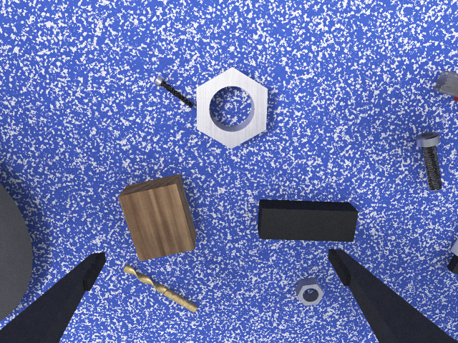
Q: Are my finger tips less than 10 cm off from the block seen at (306, 220)?
A: yep
Q: Are my finger tips less than 4 cm off from the bolt seen at (172, 91)?
A: nope
Q: Are my finger tips less than 10 cm off from the block seen at (158, 217)?
A: yep
Q: Are my finger tips less than 20 cm off from the drill bit seen at (162, 289)?
A: yep
Q: Are my finger tips less than 5 cm off from the nut seen at (311, 296)?
A: nope
